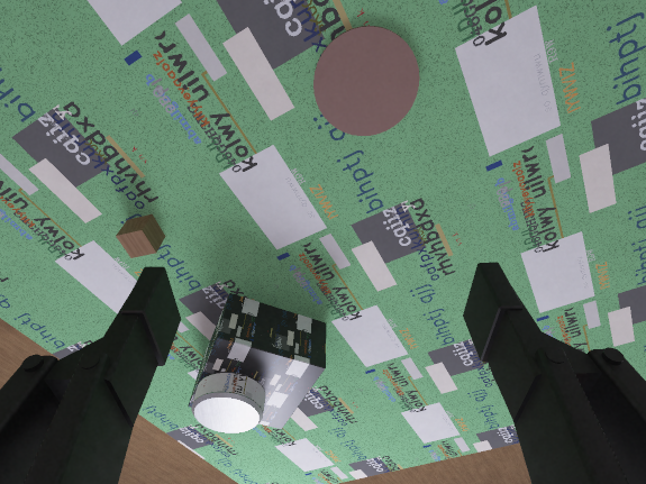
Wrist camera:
In this image, the depth of the box at (x=267, y=353) is roughly 0.47 meters.
Of the coaster at (x=366, y=81) and point (x=360, y=184), the camera is closer to the coaster at (x=366, y=81).
Of the two, point (x=471, y=116) and the can at (x=229, y=402), the farther is the can at (x=229, y=402).
A straight line from the box at (x=267, y=353) to the cube at (x=140, y=236) would be 0.19 meters long.
